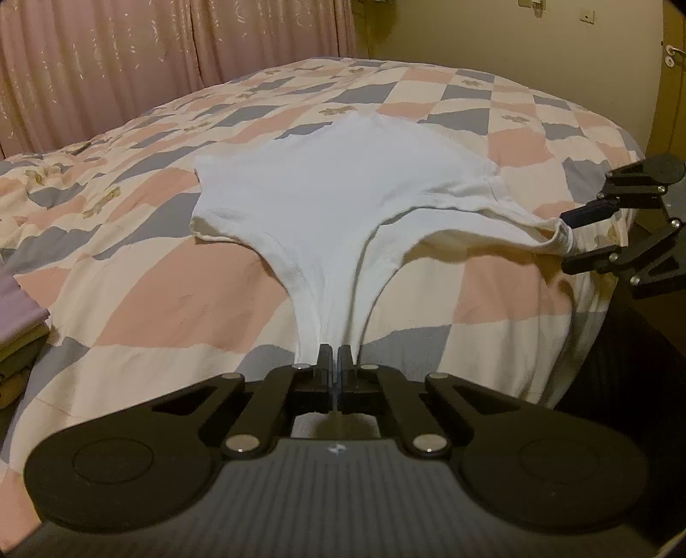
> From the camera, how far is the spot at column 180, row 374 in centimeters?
17.6
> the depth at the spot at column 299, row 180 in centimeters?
34.9
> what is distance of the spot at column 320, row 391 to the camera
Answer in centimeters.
9.6
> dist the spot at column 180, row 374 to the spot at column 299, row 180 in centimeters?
25.0
